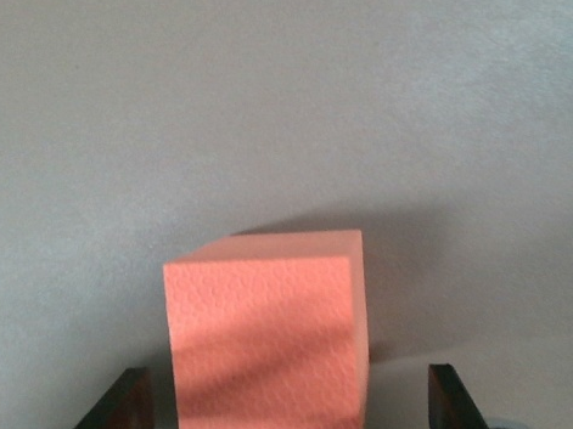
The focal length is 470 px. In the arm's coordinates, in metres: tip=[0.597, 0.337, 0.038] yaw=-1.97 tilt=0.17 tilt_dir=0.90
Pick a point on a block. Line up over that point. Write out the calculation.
Block: at (267, 308)
Where the gripper would land: (291, 372)
Gap right in the picture ≈ -0.003 m
Gap up in the picture ≈ 0.029 m
Picture right, in the arm's axes = (cos(yaw), sin(yaw)) = (cos(-1.97), sin(-1.97)) = (-0.389, -0.921)
Picture up, in the arm's axes = (-sin(yaw), cos(yaw)) = (0.921, -0.389)
Move = gap right × picture right + gap up × picture up = -0.003 × (-0.389, -0.921) + 0.029 × (0.921, -0.389) = (0.028, -0.009) m
Goal = tip + move = (0.597, 0.337) + (0.028, -0.009) = (0.625, 0.328) m
Distance to move = √(0.028² + (-0.009)²) = 0.029 m
Already lined up (within 0.02 m)? 0.029 ≥ 0.02, so no
